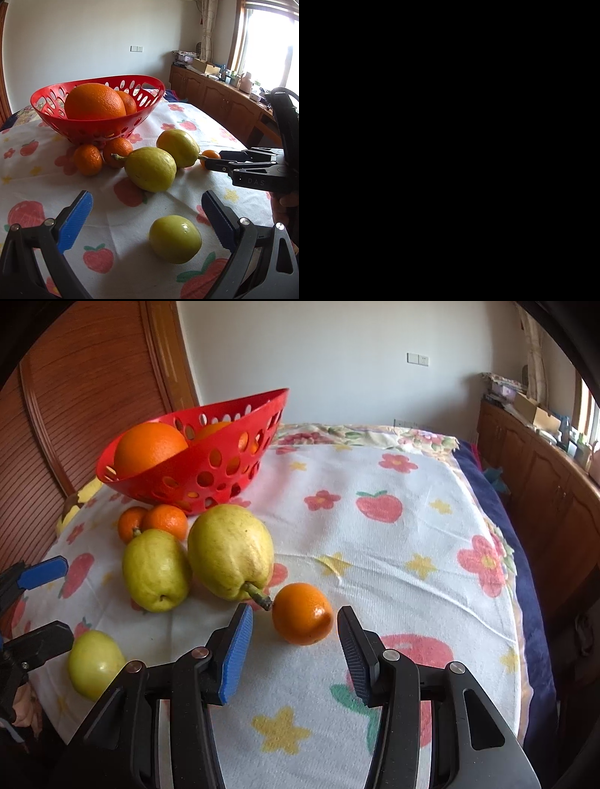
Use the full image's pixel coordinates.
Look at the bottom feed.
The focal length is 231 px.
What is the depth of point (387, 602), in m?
0.149
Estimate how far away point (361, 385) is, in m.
1.431
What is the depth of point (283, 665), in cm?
13.0
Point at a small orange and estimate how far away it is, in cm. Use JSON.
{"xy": [302, 613], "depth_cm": 11.8}
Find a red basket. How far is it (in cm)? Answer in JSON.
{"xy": [210, 466], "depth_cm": 17.1}
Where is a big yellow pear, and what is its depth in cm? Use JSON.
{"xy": [230, 552], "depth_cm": 13.0}
